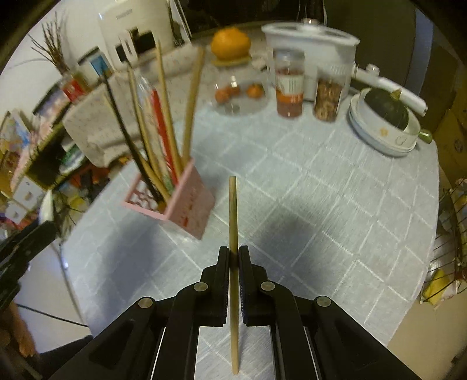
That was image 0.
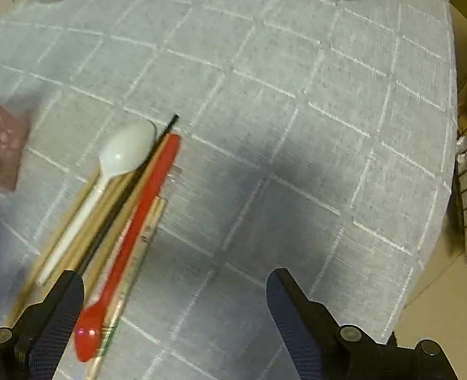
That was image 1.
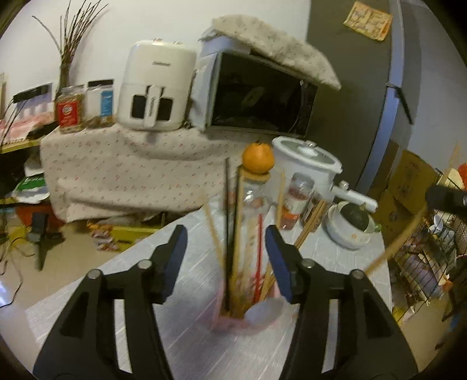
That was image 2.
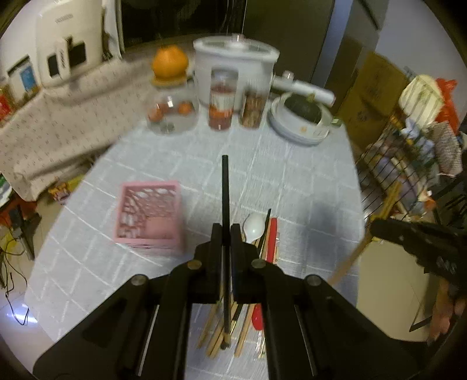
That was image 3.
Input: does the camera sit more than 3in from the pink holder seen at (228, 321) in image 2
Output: Yes
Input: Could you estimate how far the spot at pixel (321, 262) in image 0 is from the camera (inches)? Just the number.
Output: 8.3
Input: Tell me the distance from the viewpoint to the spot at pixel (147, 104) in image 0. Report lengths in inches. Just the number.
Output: 6.3
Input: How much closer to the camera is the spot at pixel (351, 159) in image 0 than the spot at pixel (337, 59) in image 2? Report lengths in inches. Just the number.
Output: 13.5
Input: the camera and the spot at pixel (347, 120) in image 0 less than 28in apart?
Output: Yes
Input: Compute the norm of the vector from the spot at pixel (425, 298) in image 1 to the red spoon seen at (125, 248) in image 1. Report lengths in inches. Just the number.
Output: 20.2
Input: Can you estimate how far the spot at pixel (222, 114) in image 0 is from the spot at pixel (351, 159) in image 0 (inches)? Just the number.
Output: 11.5
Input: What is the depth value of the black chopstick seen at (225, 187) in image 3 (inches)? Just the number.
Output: 5.3
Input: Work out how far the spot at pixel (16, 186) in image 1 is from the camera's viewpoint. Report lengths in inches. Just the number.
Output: 8.9
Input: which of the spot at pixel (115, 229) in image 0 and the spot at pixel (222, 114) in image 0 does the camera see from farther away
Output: spot at pixel (222, 114) in image 0
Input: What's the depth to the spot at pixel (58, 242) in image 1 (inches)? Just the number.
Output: 8.3
